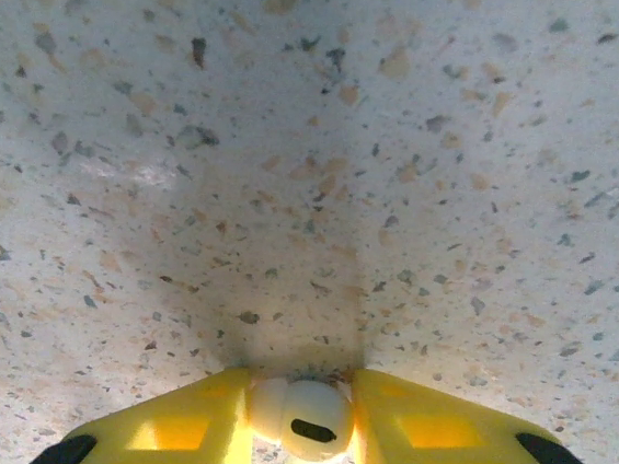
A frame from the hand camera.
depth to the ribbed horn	Not visible
